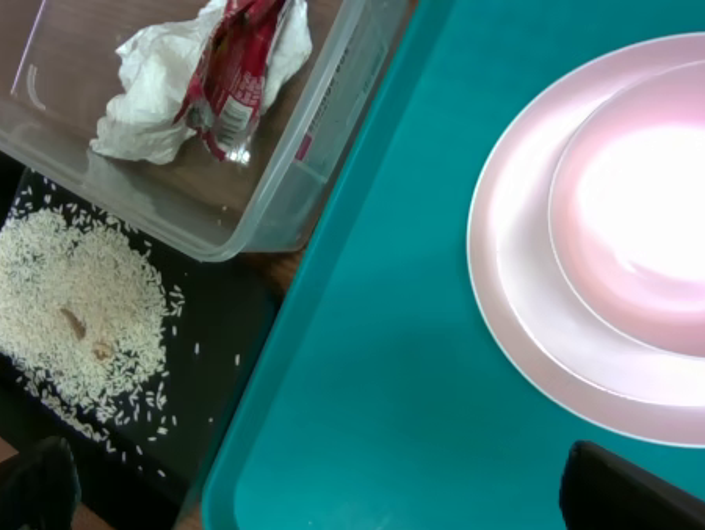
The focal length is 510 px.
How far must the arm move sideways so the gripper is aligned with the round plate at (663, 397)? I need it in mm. 163 right
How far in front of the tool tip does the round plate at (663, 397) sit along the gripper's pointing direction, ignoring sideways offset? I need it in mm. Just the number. 123
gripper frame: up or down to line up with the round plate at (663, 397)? down
